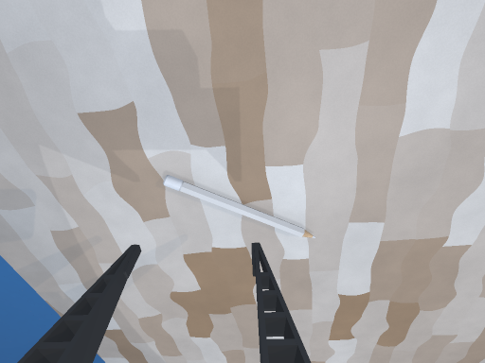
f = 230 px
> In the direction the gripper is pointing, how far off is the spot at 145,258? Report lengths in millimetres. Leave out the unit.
53
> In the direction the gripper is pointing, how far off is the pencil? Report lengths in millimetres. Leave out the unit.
43
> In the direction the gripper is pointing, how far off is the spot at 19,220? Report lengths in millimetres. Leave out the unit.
55
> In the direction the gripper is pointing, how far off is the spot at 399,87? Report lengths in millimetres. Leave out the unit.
48
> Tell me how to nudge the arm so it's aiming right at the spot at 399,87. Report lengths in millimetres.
right by 126, then up by 86
